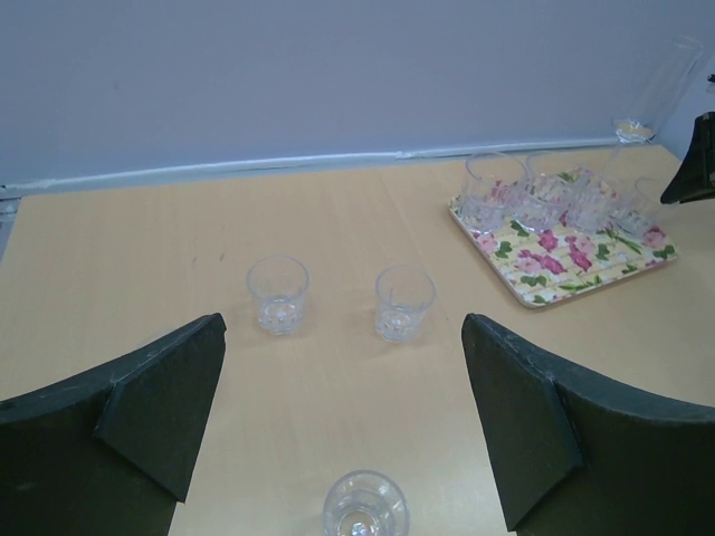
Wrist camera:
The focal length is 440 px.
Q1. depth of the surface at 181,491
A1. 11.5 cm

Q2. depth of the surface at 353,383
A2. 46.0 cm

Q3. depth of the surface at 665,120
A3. 86.1 cm

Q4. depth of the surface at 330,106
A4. 65.4 cm

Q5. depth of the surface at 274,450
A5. 40.8 cm

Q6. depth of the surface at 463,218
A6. 63.1 cm

